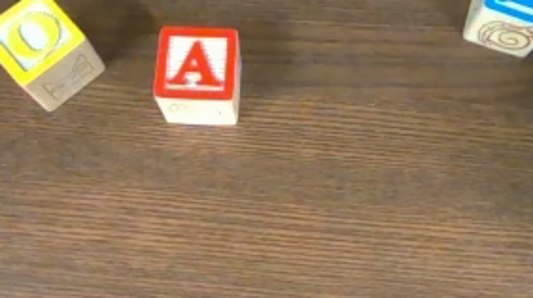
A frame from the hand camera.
Question: Check whether the block @ (34, 38) measures more than 2 centimetres from side to side.
Answer: Yep.

